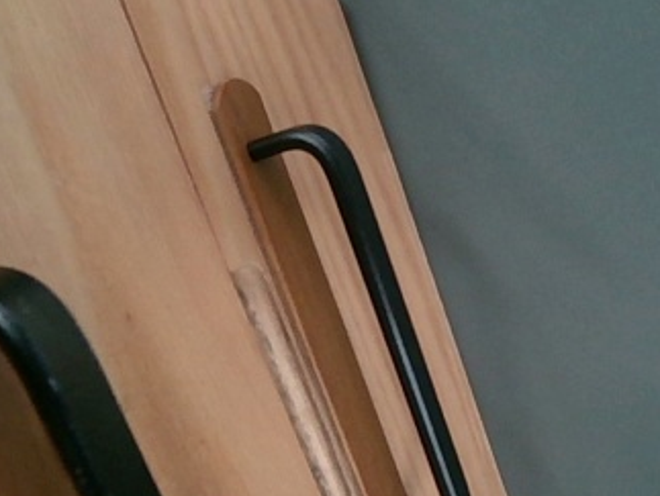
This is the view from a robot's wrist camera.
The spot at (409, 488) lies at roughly 31.2 cm from the camera.
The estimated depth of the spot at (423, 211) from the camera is 39.5 cm.
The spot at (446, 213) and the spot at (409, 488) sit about 14.1 cm from each other.
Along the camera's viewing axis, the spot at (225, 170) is 25.9 cm out.
